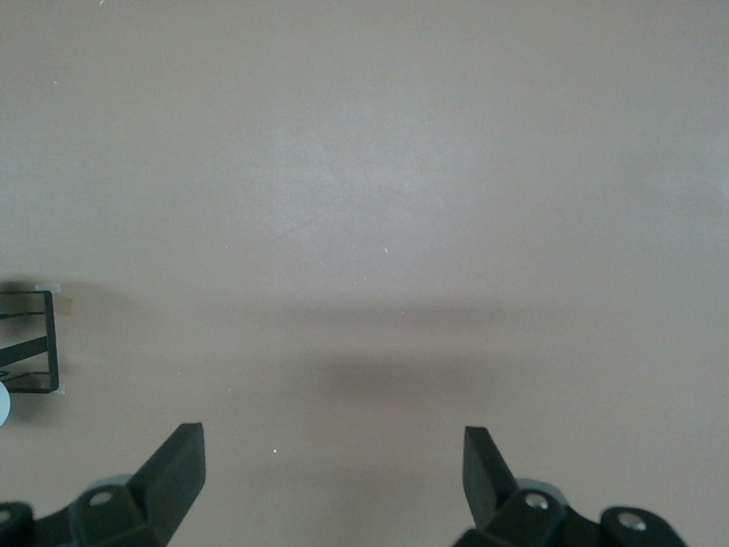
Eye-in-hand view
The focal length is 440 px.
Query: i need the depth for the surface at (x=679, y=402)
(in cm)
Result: 56.1 centimetres.
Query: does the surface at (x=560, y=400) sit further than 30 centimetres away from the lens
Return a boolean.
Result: True
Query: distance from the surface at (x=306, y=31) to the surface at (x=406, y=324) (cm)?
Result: 37.3 centimetres.
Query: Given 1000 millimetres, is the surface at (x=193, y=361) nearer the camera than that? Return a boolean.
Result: True
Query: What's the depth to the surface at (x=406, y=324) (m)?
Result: 0.556 metres.
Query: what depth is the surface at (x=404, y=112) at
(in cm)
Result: 52.8 centimetres.
